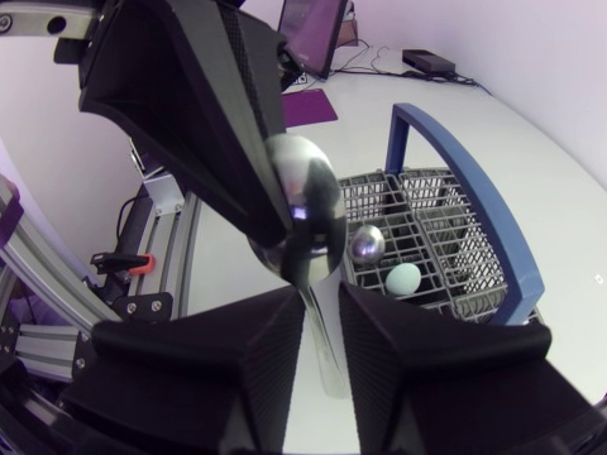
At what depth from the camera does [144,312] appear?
0.300 metres

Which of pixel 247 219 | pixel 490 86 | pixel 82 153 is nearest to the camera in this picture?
pixel 247 219

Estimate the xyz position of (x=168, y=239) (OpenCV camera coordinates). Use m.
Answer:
(-0.200, 0.019, 0.394)

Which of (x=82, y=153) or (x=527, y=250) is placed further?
(x=82, y=153)

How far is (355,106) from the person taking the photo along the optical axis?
28.35 inches

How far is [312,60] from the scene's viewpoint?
0.918 m

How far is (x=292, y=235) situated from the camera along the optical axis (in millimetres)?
75

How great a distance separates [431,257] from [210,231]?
34.5 cm

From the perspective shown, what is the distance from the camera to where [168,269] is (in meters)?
0.355

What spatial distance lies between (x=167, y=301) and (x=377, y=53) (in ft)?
4.489

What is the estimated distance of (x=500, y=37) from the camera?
600 mm

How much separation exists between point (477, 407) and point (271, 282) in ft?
1.152

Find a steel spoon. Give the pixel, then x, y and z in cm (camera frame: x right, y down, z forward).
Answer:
[306,207], at (0.1, -0.5, 7.5)

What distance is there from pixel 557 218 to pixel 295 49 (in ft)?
3.679

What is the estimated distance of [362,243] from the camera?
8.73 inches

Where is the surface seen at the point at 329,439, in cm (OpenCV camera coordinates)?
(2.1, 21.2, 23.0)

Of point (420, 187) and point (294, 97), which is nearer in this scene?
point (420, 187)

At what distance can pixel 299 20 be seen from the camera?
998 millimetres
